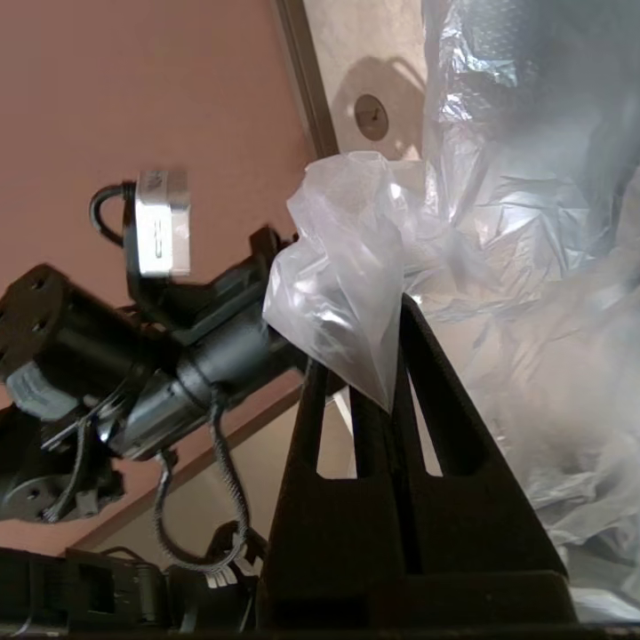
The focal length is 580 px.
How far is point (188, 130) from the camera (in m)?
0.683
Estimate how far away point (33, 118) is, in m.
0.582
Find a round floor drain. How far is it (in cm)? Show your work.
Pixel: (371, 114)
Endpoints: (365, 94), (376, 139)
Span in pixels = √((376 − 365)² + (139 − 94)²) = 46 px
Actual span ≈ 5.6 cm
Distance = focal length × actual span / span in pixels = 580 × 5.6 / 46 = 70.6 cm
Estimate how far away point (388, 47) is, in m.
0.649
